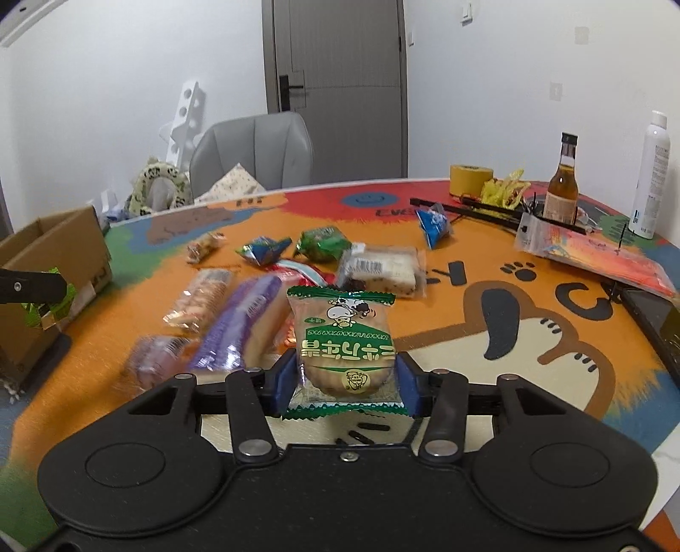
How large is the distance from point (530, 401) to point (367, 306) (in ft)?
0.289

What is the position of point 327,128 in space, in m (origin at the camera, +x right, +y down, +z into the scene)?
(-0.142, -0.961, 1.842)

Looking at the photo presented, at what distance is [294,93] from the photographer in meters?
1.690

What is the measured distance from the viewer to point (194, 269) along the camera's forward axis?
1.101 ft

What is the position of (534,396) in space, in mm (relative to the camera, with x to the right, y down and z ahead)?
(53, 33, 75)

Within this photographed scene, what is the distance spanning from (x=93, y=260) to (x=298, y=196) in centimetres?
37.3

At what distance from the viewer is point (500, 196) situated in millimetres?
434

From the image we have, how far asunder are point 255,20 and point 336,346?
83.61 inches

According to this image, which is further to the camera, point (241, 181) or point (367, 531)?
point (241, 181)

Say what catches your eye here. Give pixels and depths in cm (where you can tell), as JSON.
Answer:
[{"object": "green-edged biscuit packet", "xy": [344, 339], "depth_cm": 13.6}, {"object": "cake pack", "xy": [378, 269], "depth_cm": 26.0}, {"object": "white spray bottle", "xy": [653, 174]}, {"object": "brown bottle", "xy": [560, 187], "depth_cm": 36.9}]

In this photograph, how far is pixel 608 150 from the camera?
20.25 inches

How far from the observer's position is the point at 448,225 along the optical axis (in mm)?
357

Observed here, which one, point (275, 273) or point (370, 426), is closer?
point (370, 426)

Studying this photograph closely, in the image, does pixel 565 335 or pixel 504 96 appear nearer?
pixel 565 335

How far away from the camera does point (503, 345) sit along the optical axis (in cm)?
21.1

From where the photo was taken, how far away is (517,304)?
0.828ft

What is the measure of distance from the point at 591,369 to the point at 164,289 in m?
0.399

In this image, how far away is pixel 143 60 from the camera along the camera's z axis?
1335mm
